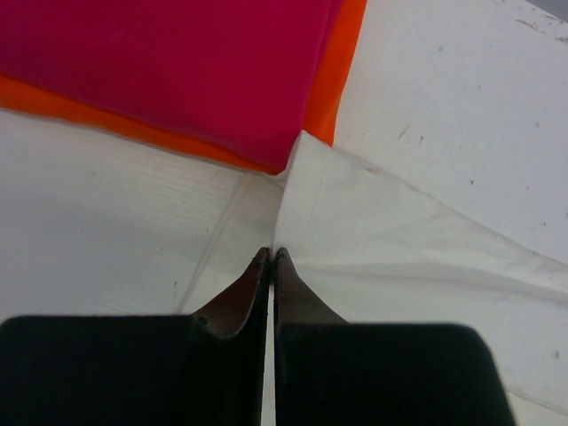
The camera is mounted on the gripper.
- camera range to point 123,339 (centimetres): 3.3
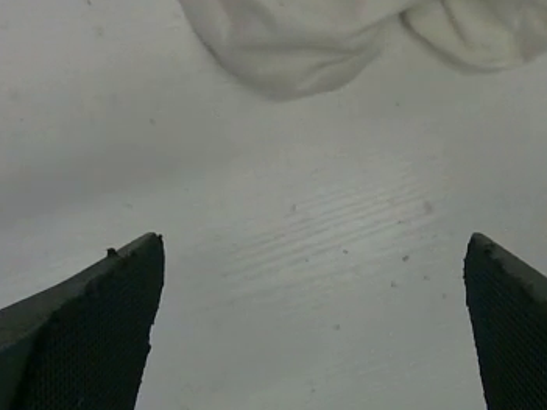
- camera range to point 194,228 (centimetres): 29.7
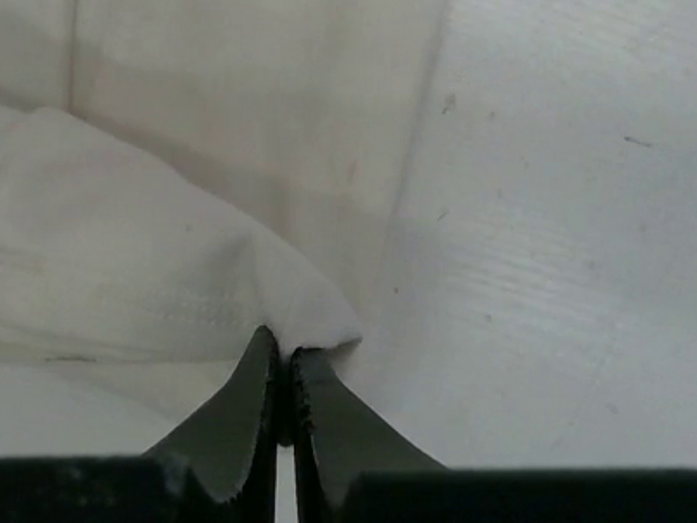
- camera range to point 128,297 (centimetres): 15.9
